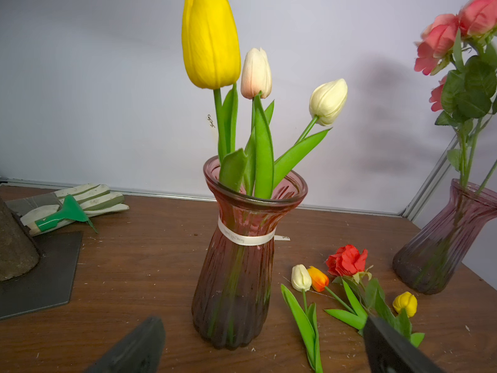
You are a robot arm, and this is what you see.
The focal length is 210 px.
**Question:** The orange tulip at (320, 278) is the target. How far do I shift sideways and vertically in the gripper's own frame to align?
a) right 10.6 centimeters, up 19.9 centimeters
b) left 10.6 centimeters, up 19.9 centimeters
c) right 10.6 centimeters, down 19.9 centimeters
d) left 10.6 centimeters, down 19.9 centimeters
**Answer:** c) right 10.6 centimeters, down 19.9 centimeters

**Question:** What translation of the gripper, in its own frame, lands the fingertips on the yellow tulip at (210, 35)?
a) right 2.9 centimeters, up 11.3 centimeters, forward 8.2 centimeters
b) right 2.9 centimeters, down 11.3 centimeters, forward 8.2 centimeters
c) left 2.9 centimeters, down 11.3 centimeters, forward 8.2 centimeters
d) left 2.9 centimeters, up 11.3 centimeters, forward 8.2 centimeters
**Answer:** d) left 2.9 centimeters, up 11.3 centimeters, forward 8.2 centimeters

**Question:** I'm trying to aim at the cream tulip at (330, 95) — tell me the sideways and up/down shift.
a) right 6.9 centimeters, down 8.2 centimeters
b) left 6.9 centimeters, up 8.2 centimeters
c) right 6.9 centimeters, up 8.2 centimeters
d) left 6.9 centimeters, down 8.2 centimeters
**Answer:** c) right 6.9 centimeters, up 8.2 centimeters

